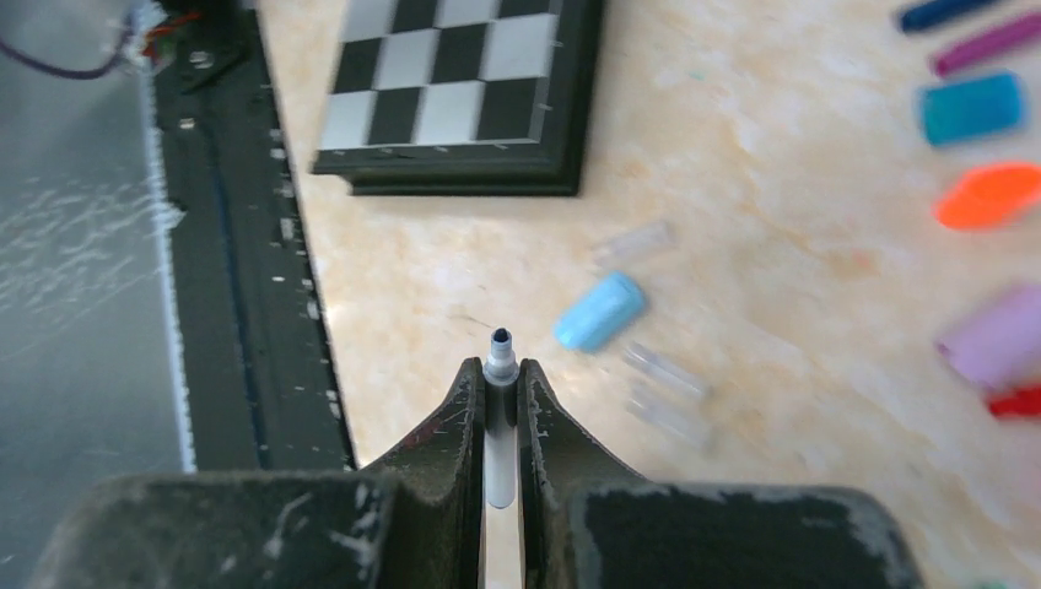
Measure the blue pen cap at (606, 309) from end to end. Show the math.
Physical size ~ 4.5 cm
Edge pixels: (564, 347), (635, 284)
Size in pixels = sqrt((635 - 564)**2 + (347 - 284)**2) = 95 px
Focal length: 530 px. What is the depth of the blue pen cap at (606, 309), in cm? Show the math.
Distance from the camera = focal length * physical size / size in pixels = 530 * 4.5 / 95 = 25.1 cm
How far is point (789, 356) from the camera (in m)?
0.237
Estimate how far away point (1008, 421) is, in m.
0.204
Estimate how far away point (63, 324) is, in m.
0.428
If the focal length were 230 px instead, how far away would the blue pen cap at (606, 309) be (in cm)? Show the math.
Distance from the camera = focal length * physical size / size in pixels = 230 * 4.5 / 95 = 10.9 cm
